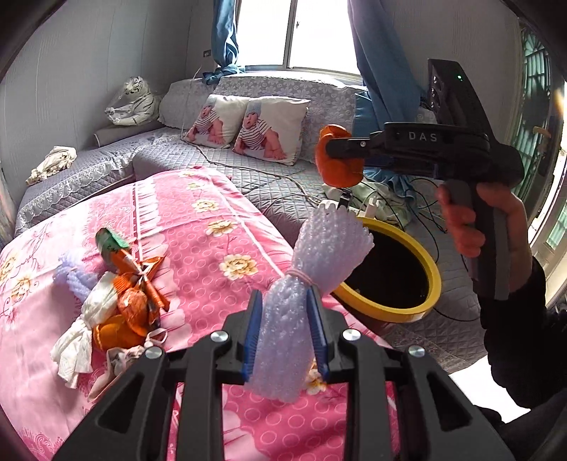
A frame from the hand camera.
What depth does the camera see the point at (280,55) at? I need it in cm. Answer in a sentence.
The camera sees the point at (280,55) at a depth of 135.2 cm.
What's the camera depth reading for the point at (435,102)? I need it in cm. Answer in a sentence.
The camera is separated from the point at (435,102) by 14.6 cm.
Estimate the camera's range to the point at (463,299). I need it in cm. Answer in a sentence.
The distance between the lens and the point at (463,299) is 43.8 cm.
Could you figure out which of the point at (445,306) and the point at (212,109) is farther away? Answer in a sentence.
Of the point at (445,306) and the point at (212,109), the camera is farther from the point at (212,109).
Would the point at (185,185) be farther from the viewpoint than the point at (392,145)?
yes
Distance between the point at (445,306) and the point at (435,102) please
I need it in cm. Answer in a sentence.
As the crow flies, the point at (445,306) to the point at (435,102) is 49.4 cm.
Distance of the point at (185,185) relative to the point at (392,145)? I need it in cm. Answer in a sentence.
Going straight from the point at (392,145) to the point at (185,185) covers 43.5 cm.
